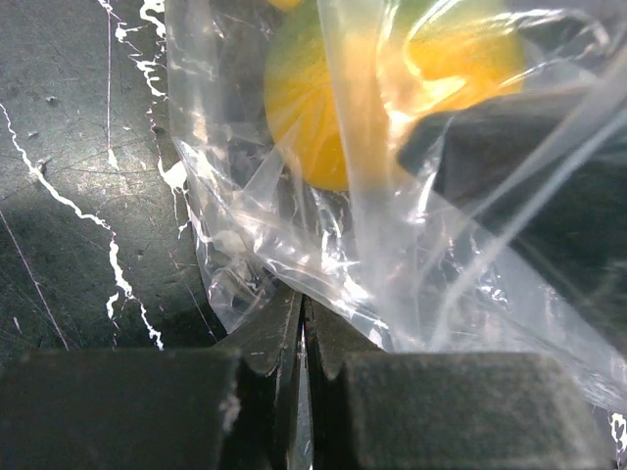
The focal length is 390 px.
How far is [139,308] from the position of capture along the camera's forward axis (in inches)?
4.81

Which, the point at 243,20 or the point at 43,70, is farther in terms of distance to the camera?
the point at 243,20

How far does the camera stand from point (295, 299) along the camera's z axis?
0.117 metres

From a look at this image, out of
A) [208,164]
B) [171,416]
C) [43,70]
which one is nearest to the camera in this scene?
[171,416]

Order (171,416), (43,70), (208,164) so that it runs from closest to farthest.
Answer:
1. (171,416)
2. (43,70)
3. (208,164)

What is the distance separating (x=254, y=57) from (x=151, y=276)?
86 millimetres

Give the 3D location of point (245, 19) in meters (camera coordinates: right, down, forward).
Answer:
(-0.022, -0.079, 0.138)

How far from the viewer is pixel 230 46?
0.135m

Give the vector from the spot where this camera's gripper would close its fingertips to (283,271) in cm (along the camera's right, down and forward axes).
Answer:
(-0.7, -0.6, -0.1)

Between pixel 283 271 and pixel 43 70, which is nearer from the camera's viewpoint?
pixel 43 70

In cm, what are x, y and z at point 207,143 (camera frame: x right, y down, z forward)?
(-3.4, -3.3, 13.2)

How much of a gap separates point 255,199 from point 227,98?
0.121 feet

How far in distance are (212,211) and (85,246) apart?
0.040 metres

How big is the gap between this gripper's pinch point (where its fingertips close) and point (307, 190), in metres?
0.038

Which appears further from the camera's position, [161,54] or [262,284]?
[262,284]

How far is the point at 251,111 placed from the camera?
0.461 ft

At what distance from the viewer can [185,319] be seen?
0.426ft

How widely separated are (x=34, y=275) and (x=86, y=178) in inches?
1.23

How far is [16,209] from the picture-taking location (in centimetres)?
10.5

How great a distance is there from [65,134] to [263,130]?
64 millimetres

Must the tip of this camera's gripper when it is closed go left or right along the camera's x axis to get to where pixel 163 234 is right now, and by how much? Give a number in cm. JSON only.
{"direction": "left", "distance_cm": 4.5}

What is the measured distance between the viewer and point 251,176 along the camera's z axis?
14.1cm

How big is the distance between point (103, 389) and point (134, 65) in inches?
4.59

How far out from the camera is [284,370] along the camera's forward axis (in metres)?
0.069

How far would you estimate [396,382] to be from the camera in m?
0.032

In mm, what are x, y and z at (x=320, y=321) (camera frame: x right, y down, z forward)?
(4, 21, 97)
